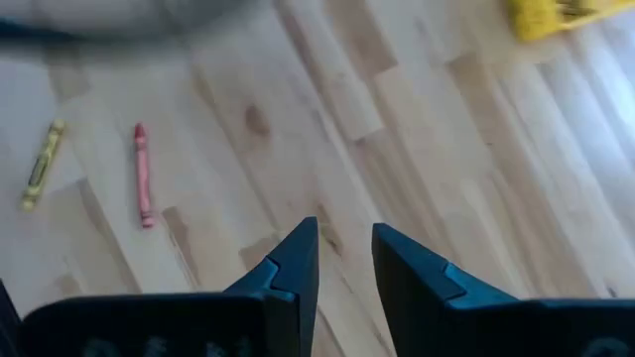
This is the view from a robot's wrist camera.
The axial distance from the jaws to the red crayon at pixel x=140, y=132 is 7.4 in.
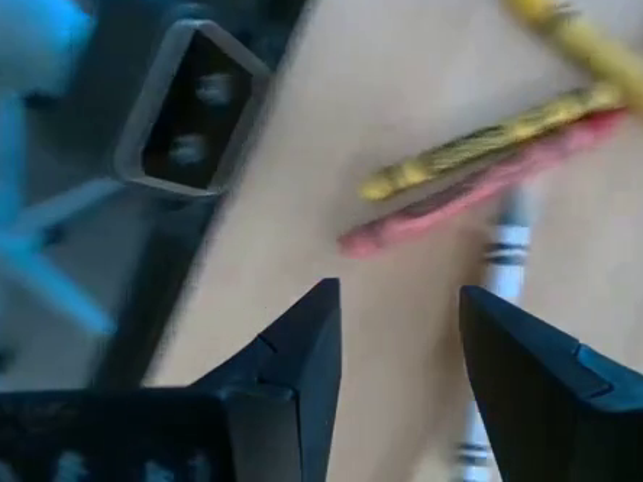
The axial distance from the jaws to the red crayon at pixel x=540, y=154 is 1.8 in.
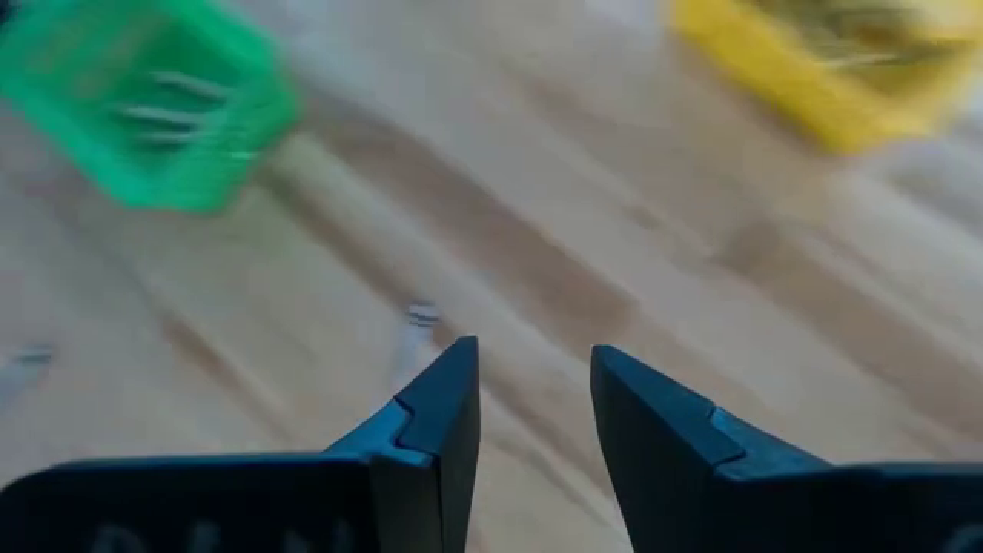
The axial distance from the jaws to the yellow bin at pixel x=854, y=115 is 5.8 in.
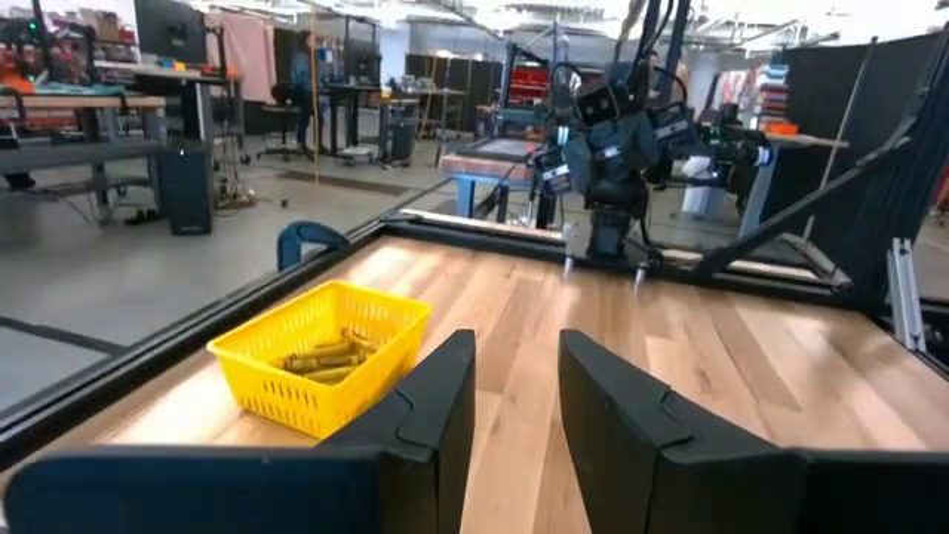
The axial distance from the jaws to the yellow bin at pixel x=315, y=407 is 7.0 in.
